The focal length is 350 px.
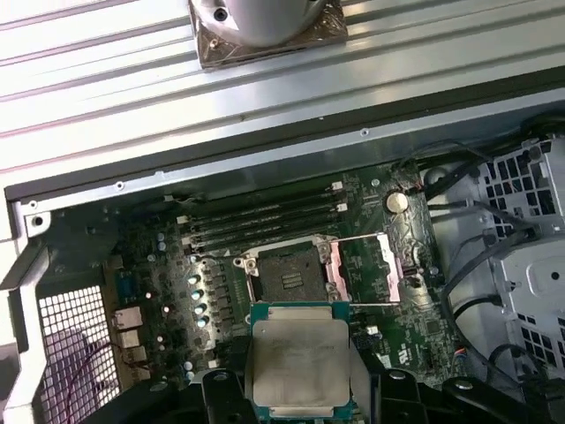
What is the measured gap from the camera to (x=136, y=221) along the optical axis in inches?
13.37

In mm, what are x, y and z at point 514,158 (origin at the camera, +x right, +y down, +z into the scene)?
(198, -48, 293)

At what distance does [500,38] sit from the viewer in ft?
1.19

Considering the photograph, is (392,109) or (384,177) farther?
(384,177)

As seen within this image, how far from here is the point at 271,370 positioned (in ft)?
0.50

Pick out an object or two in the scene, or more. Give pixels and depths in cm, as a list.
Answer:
- cpu cover [388,269]: 33.4 cm

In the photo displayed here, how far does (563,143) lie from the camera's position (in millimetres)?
258

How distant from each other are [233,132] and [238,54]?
0.267 ft

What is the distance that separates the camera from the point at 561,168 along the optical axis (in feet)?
0.84

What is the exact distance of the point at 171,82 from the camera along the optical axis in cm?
37.2

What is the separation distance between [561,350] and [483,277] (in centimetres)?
8.3

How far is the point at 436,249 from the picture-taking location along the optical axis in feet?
1.08

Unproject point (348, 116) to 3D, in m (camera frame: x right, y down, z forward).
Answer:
(0.037, -0.055, 0.191)

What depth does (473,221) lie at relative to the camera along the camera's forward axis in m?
0.35

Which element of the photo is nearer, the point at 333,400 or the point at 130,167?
the point at 333,400

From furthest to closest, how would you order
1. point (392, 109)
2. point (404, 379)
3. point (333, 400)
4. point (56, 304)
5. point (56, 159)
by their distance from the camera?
point (56, 159), point (56, 304), point (392, 109), point (333, 400), point (404, 379)

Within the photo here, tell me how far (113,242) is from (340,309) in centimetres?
20.9

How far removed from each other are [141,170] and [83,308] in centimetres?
14.8
